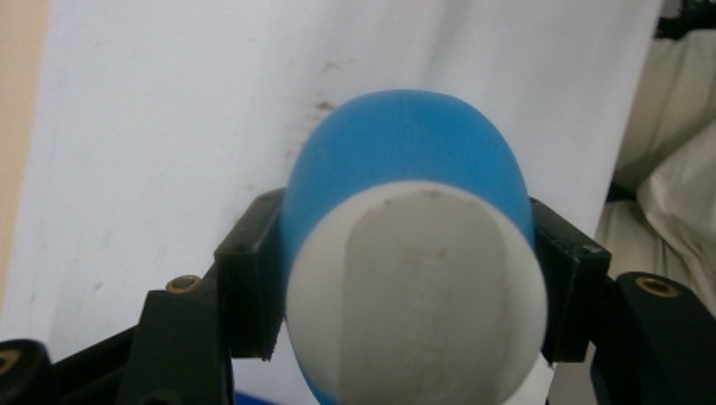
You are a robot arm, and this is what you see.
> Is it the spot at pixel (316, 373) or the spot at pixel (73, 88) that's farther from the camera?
The spot at pixel (73, 88).
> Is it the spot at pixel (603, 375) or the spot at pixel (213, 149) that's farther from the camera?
The spot at pixel (213, 149).
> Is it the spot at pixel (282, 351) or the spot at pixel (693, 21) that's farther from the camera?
The spot at pixel (693, 21).
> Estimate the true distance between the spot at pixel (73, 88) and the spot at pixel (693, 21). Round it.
About 25 inches apart.
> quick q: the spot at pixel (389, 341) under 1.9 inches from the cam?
no
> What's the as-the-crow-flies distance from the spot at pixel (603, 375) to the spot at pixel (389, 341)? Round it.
Just about 2 inches.
